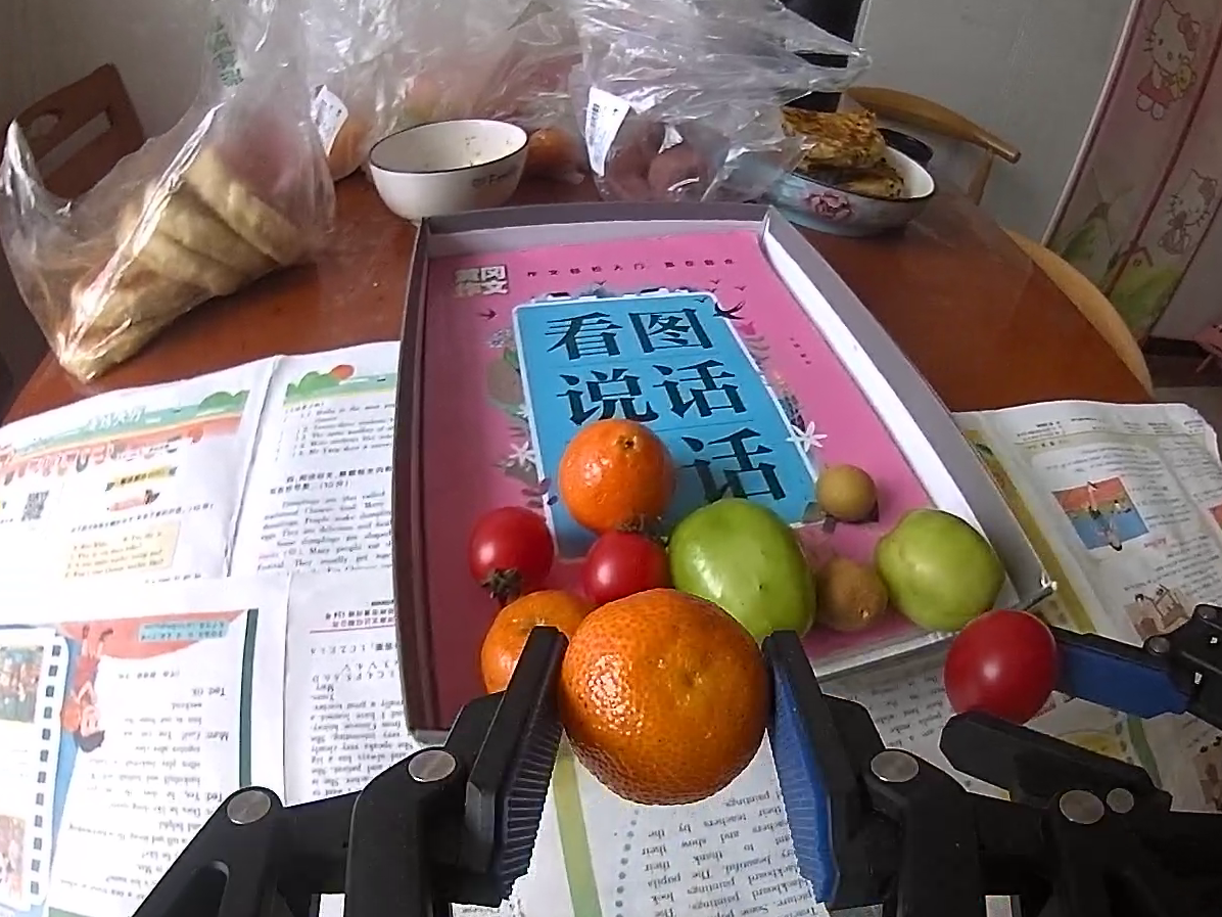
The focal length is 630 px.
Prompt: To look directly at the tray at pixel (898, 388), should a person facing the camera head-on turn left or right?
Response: left

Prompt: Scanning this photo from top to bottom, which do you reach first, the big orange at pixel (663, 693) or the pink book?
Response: the pink book

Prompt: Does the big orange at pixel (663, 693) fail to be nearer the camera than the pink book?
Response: no

